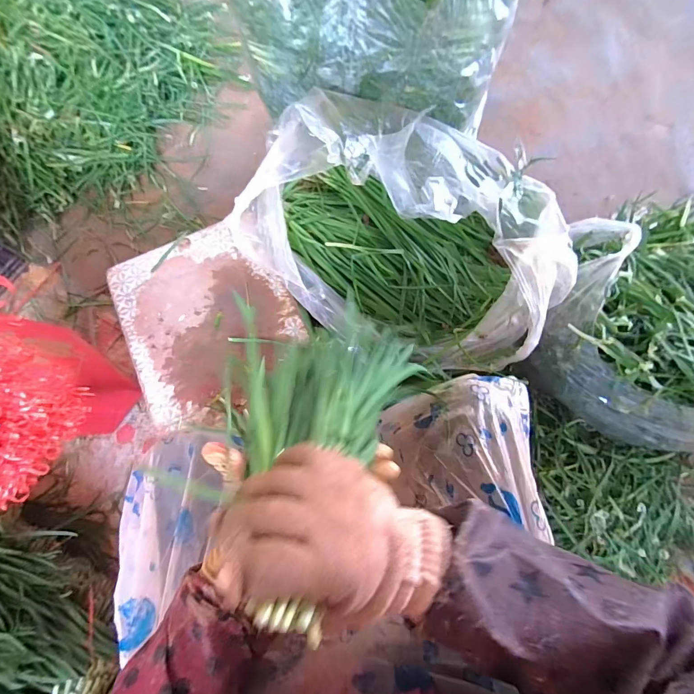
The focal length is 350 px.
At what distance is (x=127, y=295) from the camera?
2.180ft

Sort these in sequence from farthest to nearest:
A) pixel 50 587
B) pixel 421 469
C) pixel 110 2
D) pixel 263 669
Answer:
pixel 110 2 → pixel 50 587 → pixel 421 469 → pixel 263 669

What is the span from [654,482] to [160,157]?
1.509m

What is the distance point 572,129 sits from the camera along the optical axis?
1.081 meters

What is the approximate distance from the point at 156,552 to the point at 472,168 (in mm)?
776

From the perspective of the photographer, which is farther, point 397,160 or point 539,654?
point 397,160

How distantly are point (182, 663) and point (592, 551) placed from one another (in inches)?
30.83

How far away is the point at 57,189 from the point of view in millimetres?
981

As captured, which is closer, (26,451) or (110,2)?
(26,451)

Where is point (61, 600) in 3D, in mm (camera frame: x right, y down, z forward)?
(-517, 460, 624)

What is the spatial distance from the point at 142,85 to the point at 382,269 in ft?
3.107

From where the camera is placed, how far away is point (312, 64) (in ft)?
2.182

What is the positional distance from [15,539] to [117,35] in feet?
4.105

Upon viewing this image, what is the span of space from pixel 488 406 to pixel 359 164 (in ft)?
1.530

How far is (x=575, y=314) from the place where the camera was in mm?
639

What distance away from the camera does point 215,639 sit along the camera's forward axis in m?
0.253

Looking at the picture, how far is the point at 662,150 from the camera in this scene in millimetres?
1050

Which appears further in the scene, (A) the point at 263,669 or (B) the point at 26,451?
(B) the point at 26,451

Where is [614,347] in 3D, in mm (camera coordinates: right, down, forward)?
(444, 0, 597)

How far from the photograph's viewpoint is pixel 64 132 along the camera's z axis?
0.964 meters

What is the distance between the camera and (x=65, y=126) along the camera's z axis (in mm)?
961

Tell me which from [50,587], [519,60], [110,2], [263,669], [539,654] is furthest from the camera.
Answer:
[519,60]

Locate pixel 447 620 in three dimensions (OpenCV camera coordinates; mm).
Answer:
(60, 163, 210)
